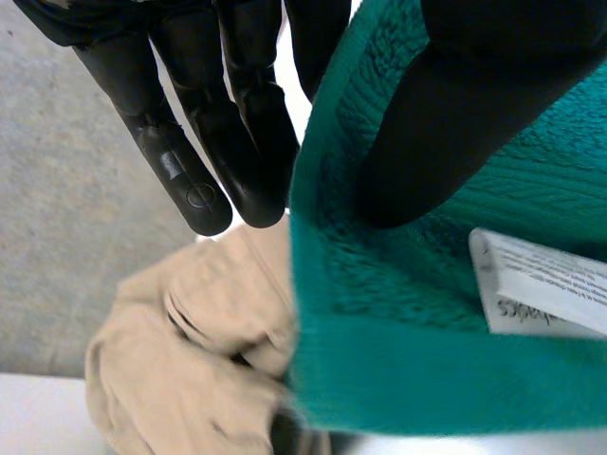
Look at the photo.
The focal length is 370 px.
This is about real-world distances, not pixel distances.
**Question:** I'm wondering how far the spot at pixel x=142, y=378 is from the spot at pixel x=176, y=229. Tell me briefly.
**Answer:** Just about 32.2 cm.

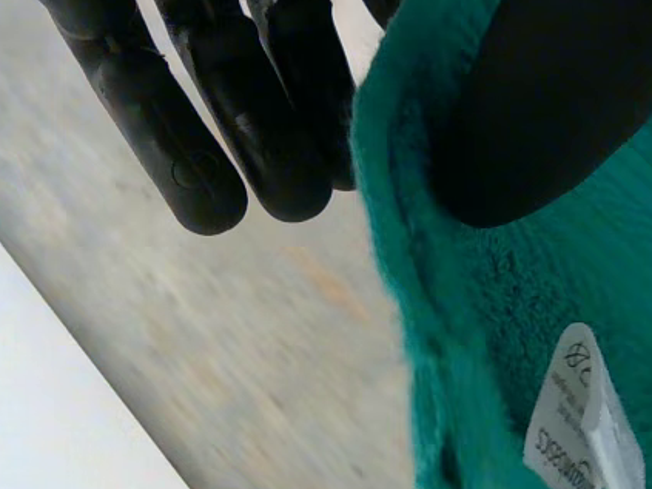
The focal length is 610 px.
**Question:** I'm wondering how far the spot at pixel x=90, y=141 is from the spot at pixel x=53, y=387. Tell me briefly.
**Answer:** Just about 26.1 cm.

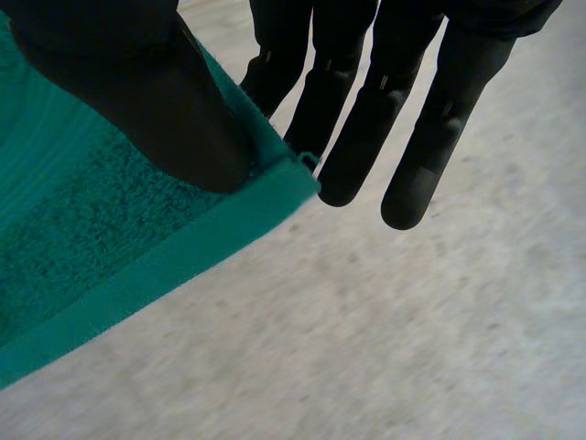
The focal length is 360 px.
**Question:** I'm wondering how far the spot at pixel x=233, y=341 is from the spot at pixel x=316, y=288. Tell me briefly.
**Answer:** Just about 15.4 cm.

